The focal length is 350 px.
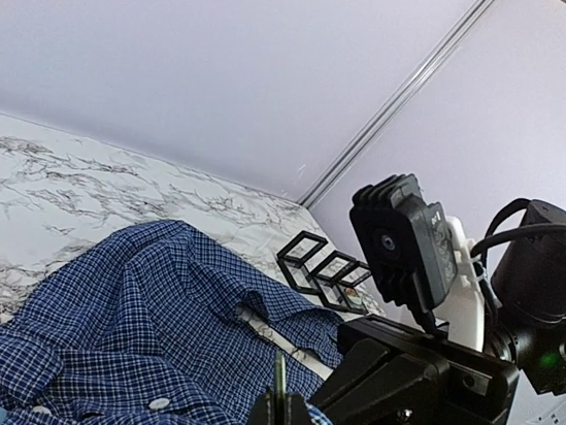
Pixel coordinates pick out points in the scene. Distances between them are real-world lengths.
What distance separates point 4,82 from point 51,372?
0.425 m

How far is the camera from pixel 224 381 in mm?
315

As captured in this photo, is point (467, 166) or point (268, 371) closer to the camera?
point (268, 371)

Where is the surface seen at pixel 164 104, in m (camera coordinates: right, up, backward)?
(-0.202, 0.186, -0.554)

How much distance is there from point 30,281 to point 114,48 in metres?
0.358

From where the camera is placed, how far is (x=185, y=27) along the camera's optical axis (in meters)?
0.477

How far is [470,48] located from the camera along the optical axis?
0.768 m

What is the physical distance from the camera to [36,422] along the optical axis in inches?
5.39

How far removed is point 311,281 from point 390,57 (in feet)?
1.825

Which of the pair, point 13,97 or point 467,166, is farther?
point 467,166

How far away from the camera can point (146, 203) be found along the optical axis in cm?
46.7

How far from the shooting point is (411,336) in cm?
16.0

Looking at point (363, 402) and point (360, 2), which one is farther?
point (360, 2)

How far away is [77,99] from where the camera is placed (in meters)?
0.457

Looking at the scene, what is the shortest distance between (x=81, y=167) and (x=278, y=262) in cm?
35.2

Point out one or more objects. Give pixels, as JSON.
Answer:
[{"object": "black wire-frame rack", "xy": [327, 271]}]

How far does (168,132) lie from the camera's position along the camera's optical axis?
1.965ft

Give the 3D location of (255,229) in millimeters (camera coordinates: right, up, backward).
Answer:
(-51, -31, -642)
